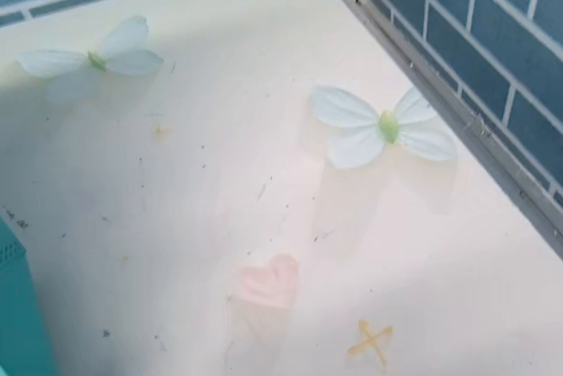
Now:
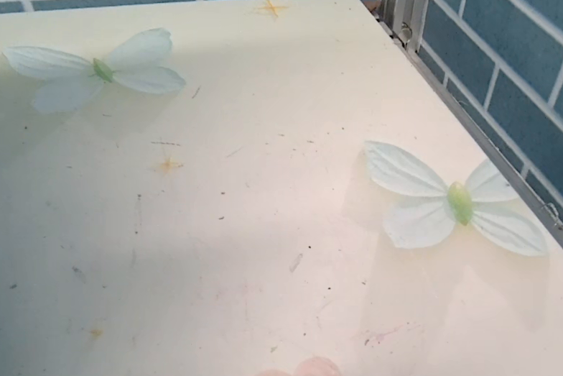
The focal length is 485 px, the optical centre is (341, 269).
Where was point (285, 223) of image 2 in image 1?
[252, 164]
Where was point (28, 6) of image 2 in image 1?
[27, 14]
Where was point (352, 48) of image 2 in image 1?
[300, 5]
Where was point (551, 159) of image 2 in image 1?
[475, 77]
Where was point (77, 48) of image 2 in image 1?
[73, 46]
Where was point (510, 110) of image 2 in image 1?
[441, 38]
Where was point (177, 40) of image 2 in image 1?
[152, 24]
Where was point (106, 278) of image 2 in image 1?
[126, 221]
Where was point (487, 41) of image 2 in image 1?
out of view
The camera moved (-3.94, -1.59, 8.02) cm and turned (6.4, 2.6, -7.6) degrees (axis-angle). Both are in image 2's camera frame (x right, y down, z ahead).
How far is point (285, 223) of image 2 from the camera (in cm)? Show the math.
In image 1: (252, 164)
Lens distortion: small, but non-square pixels can throw off triangulation
Depth by eye ≈ 24.6 cm
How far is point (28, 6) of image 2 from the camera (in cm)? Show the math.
In image 1: (27, 14)
Lens distortion: small, but non-square pixels can throw off triangulation
Depth by eye ≈ 36.6 cm
